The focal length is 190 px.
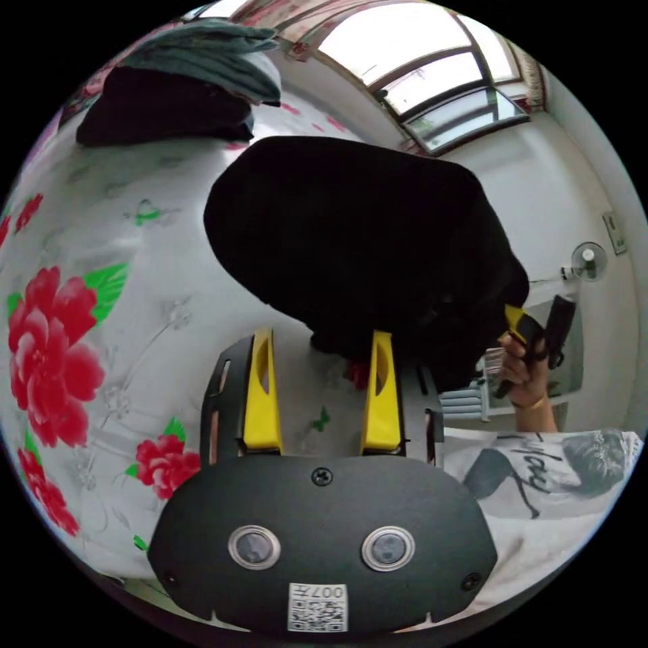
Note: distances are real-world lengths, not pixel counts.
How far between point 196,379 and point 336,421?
0.747 feet

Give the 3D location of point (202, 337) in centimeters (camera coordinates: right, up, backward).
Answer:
(-15.4, -0.9, -20.5)

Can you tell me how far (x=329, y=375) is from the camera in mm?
321

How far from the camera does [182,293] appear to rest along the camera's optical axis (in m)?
0.197

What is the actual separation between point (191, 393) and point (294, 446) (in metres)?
0.157

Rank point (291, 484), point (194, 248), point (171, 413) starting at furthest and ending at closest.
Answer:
point (194, 248)
point (171, 413)
point (291, 484)

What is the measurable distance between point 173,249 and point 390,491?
31.6 cm

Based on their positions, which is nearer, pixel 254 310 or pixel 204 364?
pixel 204 364

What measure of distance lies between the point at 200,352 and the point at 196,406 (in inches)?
2.56

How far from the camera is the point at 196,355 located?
19.5 centimetres

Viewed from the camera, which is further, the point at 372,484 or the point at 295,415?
the point at 295,415

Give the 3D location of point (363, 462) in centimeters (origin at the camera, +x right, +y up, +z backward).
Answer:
(1.1, -4.0, -4.9)

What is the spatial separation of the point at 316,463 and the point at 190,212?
34.7 centimetres

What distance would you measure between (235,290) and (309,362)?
0.515 ft

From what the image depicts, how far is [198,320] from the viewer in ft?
0.673

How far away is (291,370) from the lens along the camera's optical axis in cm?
27.7

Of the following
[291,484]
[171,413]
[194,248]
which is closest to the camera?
[291,484]

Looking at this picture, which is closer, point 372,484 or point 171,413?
point 372,484

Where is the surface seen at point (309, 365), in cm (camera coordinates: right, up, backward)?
(-2.8, -5.6, -30.1)

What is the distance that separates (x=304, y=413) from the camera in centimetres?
27.0

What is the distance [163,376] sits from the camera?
0.535 feet

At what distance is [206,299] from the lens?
0.218m

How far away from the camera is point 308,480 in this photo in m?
0.044
